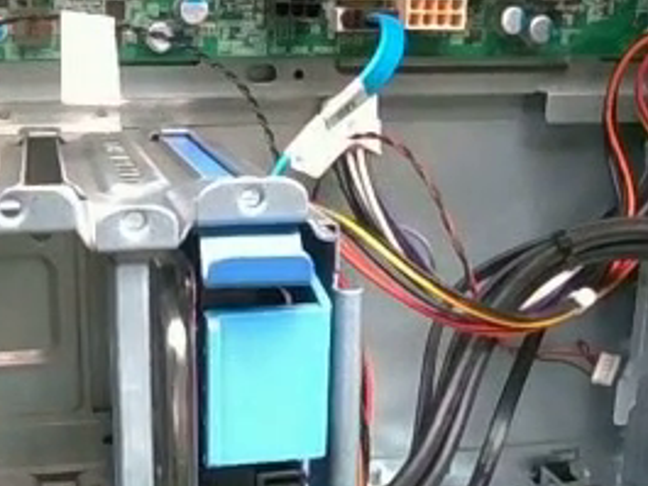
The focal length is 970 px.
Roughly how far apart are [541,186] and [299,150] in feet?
0.412

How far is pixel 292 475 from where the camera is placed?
0.556 ft

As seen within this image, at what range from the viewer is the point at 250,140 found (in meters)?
0.304

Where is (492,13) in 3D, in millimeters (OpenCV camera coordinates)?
(51, -70, 305)

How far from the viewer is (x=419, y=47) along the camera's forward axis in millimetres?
303

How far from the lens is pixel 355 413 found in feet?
0.580

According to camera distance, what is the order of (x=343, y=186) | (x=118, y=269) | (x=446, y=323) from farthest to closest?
(x=343, y=186), (x=446, y=323), (x=118, y=269)

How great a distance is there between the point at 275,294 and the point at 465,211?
186mm

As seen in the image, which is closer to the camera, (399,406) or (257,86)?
(257,86)

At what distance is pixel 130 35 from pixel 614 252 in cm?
15.1

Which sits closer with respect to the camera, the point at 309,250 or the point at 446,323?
the point at 309,250

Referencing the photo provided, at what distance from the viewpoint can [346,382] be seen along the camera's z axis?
17.3 cm

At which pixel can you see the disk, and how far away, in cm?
[265,360], 15.9 cm

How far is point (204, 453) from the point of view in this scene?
161 mm

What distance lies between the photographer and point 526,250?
0.948 feet

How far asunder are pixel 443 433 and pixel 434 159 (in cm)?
9.6

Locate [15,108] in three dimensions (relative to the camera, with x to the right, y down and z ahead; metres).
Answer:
(-0.091, -0.040, 0.280)

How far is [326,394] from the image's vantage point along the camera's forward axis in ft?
0.536
